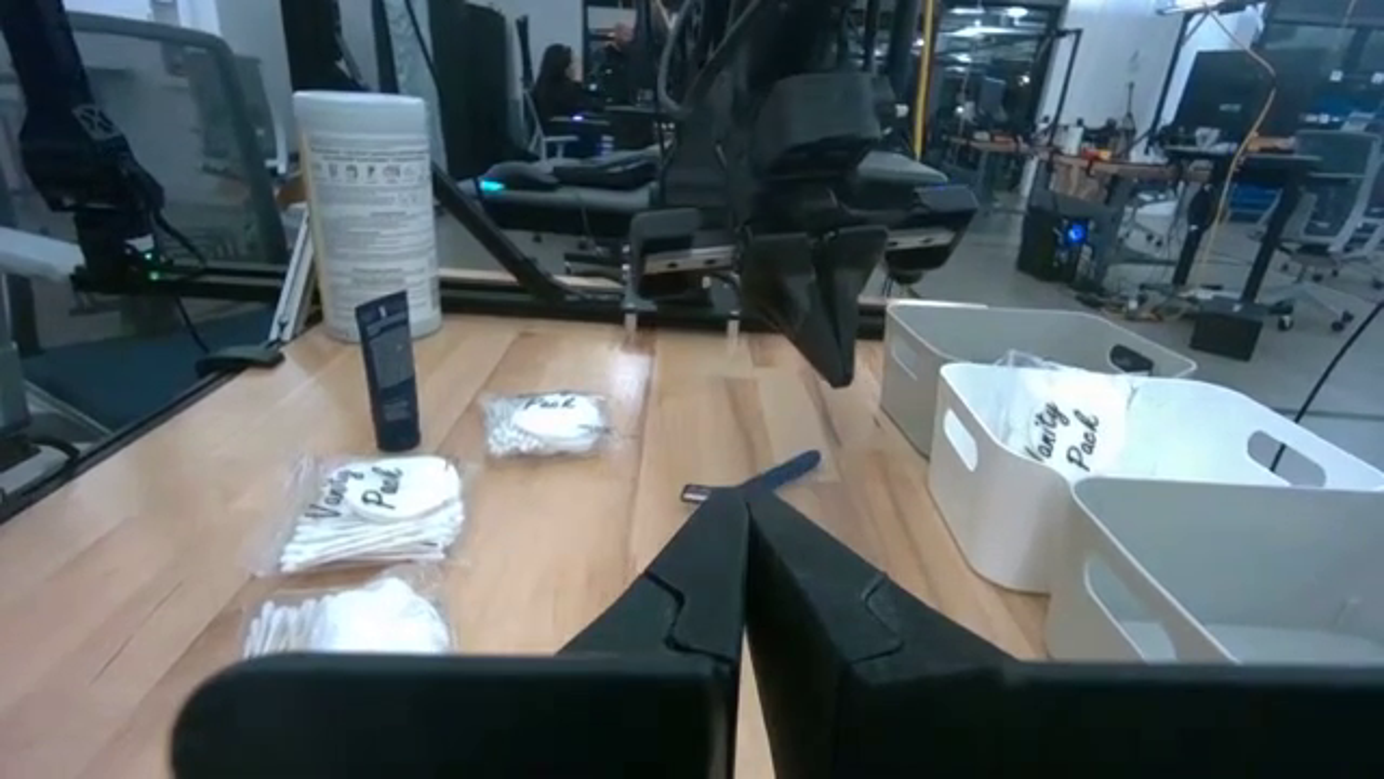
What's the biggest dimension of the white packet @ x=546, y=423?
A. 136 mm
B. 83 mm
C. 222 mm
B
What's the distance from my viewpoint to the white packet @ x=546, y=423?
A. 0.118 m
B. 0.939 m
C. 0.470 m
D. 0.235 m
C
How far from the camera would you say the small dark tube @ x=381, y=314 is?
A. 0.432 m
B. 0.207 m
A
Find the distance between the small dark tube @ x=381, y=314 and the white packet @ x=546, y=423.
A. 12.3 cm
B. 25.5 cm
A
